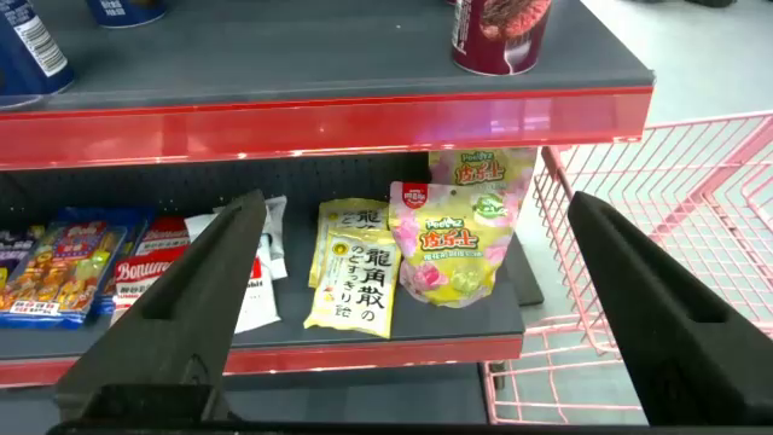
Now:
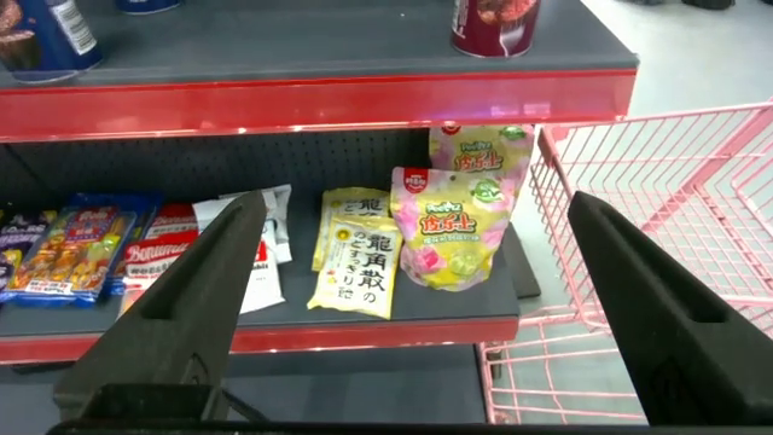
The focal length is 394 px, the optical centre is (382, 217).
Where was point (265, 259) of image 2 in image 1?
[259, 276]
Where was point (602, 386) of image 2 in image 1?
[607, 397]
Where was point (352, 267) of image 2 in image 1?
[349, 284]
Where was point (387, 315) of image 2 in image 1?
[386, 334]
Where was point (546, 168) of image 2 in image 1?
[550, 180]
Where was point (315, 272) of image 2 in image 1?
[312, 289]
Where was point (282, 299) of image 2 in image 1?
[277, 317]
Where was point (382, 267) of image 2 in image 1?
[381, 283]
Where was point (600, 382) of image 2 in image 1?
[606, 393]
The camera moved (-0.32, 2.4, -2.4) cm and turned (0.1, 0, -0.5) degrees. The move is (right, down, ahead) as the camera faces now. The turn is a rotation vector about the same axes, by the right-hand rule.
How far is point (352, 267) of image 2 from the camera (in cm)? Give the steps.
In image 1: (349, 284)
Lens distortion: small
Corrected for the turn = (349, 284) rotated by (-0.1, 0, 0.5) degrees = (348, 284)
Disparity in y = 284 - 267 = 17 px
Pixels from centre = 284 - 217 = 67 px
Depth = (focal length * move down - pixels from centre * move ahead) / disparity = (394 * 2.4 - 67 * (-2.4)) / 17 = (945.6 - (-160.8)) / 17 = 1106.4 / 17 = 65.1 cm
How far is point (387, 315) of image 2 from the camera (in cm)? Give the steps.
In image 1: (386, 334)
Lens distortion: small
Corrected for the turn = (386, 334) rotated by (-0.1, 0, 0.5) degrees = (385, 335)
Disparity in y = 335 - 315 = 20 px
Pixels from centre = 335 - 217 = 118 px
Depth = (focal length * move down - pixels from centre * move ahead) / disparity = (394 * 2.4 - 118 * (-2.4)) / 20 = (945.6 - (-283.2)) / 20 = 1228.8 / 20 = 61.4 cm
